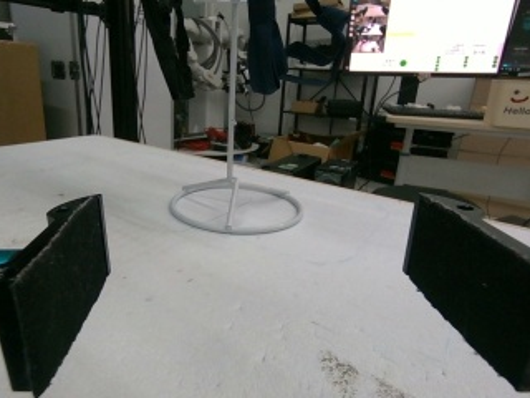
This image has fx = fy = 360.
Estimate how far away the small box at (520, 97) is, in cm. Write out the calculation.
Physical size ≈ 13.7 cm
Edges: (519, 126), (521, 81)
Size in the image = √((521 - 519)² + (126 - 81)²) = 45 px
Depth = focal length · physical size / size in the image = 360 · 13.7 / 45 = 109.6 cm
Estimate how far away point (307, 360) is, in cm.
18.0
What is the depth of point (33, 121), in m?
2.020
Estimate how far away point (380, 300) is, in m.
0.230
